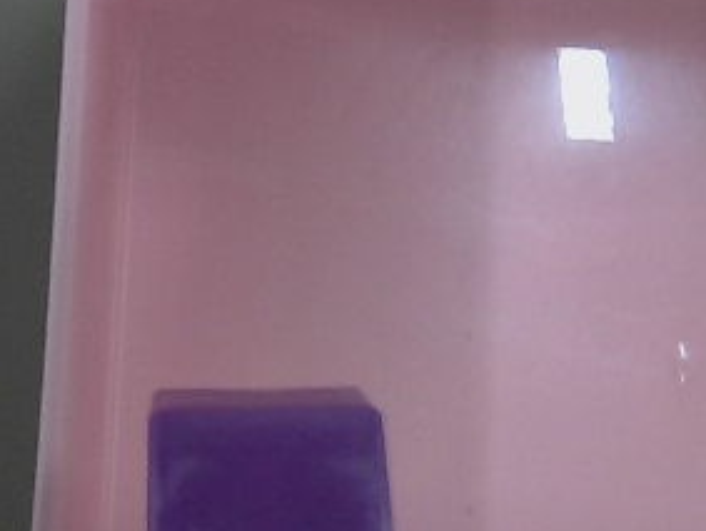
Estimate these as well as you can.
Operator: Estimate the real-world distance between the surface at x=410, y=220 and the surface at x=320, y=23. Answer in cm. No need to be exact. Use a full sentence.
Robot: The distance separating the surface at x=410, y=220 and the surface at x=320, y=23 is roughly 6 centimetres.
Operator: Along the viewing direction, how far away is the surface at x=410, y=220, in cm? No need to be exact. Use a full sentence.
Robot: The surface at x=410, y=220 appears at a camera distance of 32 centimetres.
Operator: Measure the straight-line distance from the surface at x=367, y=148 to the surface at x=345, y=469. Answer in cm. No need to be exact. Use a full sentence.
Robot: The distance from the surface at x=367, y=148 to the surface at x=345, y=469 is 18 centimetres.
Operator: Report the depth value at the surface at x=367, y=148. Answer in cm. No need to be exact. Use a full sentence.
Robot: Relative to the camera, the surface at x=367, y=148 sits at a depth of 32 centimetres.
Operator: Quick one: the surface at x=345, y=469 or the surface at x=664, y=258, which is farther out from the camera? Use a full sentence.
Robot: Seen from the camera, of the surface at x=664, y=258 and the surface at x=345, y=469 the further one is the surface at x=664, y=258.
